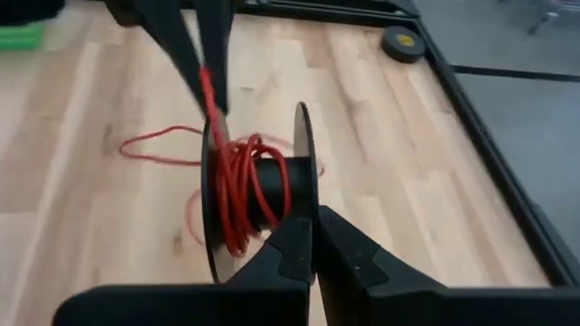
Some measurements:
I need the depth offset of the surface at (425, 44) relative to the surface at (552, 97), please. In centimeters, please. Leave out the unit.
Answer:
-146.1
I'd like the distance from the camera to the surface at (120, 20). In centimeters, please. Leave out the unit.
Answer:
15.3
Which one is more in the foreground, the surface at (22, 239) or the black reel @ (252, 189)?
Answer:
black reel @ (252, 189)
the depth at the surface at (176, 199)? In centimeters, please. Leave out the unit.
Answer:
33.0
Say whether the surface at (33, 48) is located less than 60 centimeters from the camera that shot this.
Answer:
yes
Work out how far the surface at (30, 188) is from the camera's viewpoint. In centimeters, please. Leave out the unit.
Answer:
30.4
